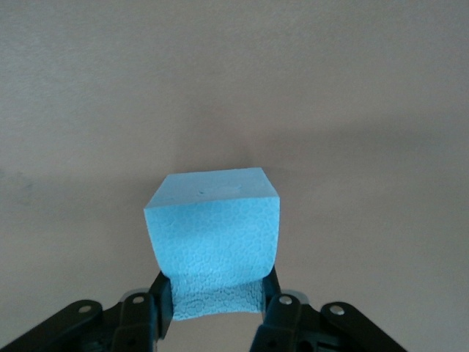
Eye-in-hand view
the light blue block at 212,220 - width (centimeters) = 5.7
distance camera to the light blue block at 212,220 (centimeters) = 12.6
